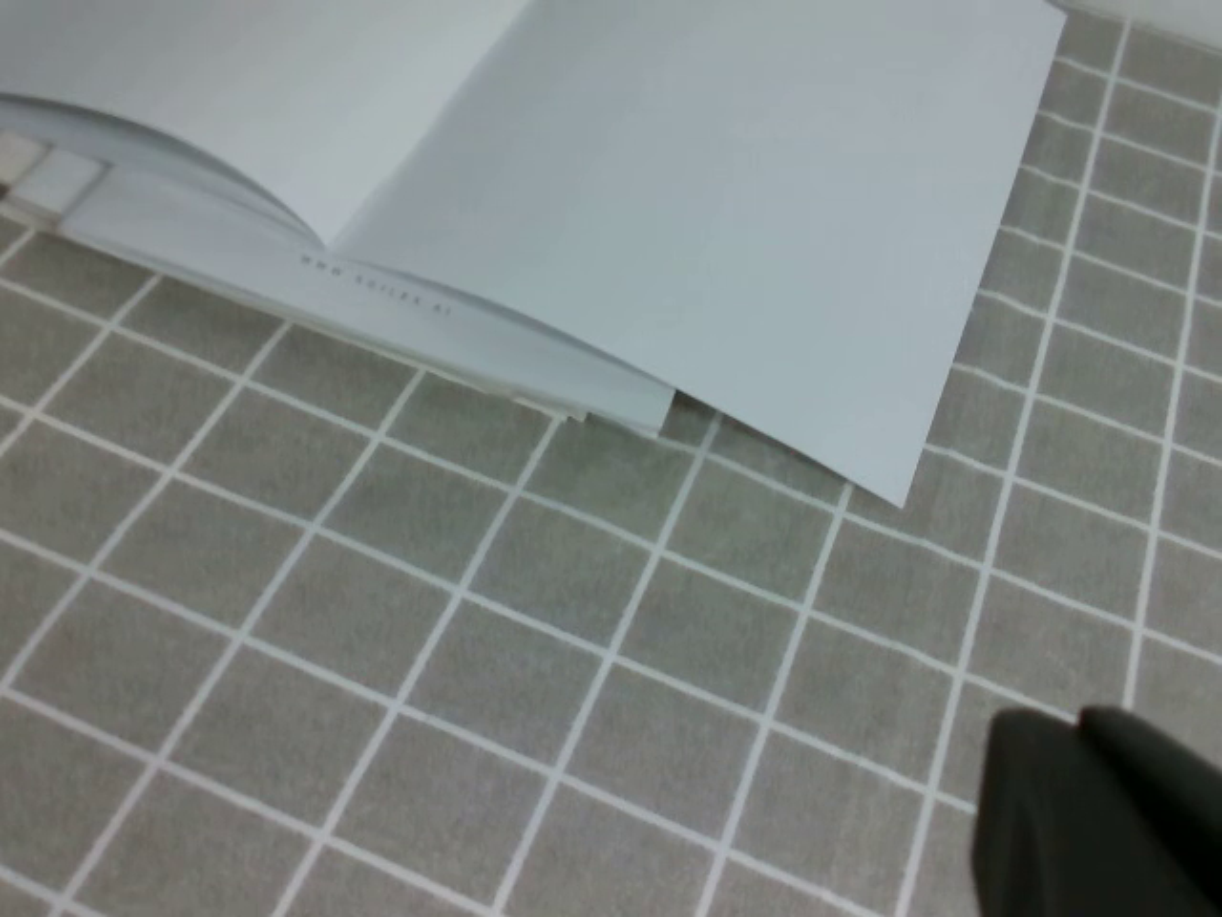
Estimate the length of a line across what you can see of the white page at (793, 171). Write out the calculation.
Real span ≈ 20.3 cm
Opposite edges: (505, 41), (985, 259)
Span in pixels = √((985 - 505)² + (259 - 41)²) = 527 px
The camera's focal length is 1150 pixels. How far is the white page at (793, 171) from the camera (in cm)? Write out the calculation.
Depth = focal length · real span / span in pixels = 1150 · 20.3 / 527 = 44.3 cm
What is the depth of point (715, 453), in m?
0.379
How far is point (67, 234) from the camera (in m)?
0.387
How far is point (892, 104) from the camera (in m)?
0.457
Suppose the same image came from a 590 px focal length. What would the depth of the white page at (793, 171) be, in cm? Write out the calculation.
Depth = focal length · real span / span in pixels = 590 · 20.3 / 527 = 22.7 cm
